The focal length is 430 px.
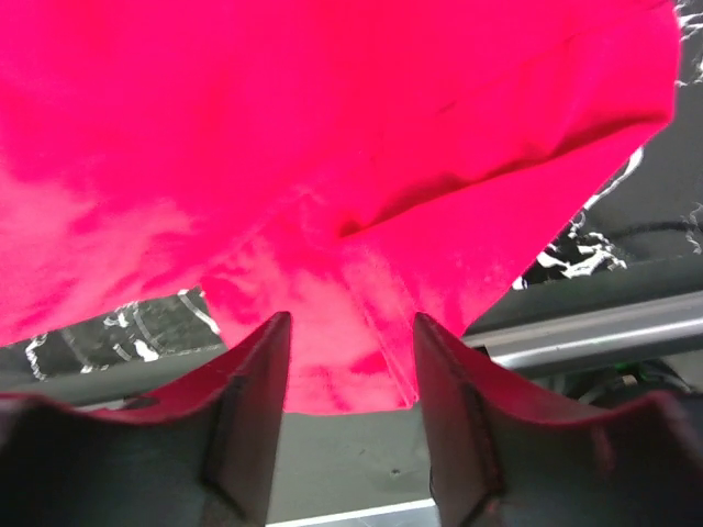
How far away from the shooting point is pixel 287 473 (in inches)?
10.68

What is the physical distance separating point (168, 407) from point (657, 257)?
0.715 feet

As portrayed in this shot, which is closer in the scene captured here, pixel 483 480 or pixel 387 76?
pixel 483 480

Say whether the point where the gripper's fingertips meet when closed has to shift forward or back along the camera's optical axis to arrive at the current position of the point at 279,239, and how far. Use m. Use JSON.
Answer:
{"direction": "forward", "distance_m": 0.034}

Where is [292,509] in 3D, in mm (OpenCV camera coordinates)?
(-43, 165, 292)

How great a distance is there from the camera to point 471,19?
0.142 m

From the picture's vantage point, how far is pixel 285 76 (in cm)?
14.8

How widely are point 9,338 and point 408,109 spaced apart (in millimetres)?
216

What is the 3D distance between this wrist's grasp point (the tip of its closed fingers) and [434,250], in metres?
0.058

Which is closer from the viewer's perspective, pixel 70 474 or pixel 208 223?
pixel 70 474

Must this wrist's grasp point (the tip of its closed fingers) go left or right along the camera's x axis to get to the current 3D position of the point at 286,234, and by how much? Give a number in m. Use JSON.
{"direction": "left", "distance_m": 0.028}

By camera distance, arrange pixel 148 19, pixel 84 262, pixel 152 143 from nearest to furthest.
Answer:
1. pixel 148 19
2. pixel 152 143
3. pixel 84 262

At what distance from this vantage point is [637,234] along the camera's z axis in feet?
0.635

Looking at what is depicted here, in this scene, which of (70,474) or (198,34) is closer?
(70,474)

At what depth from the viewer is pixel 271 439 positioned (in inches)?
4.50

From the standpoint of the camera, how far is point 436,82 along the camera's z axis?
152 millimetres

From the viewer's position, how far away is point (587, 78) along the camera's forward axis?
15.1 centimetres

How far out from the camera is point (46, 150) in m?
0.160

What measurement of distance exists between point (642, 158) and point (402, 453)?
0.204 metres

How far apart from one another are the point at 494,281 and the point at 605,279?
67 mm

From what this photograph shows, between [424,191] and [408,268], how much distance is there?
0.035 metres

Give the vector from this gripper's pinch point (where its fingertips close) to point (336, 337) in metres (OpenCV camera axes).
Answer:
(-0.008, 0.016, 0.068)

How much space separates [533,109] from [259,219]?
11.4 centimetres

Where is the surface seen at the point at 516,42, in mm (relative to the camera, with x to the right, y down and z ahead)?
(55, -78, 147)

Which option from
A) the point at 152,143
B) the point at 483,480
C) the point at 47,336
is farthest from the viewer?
the point at 47,336

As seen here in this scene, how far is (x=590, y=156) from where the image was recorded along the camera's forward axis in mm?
160

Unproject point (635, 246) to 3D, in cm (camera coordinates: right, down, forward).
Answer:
(12.9, -1.0, 19.7)
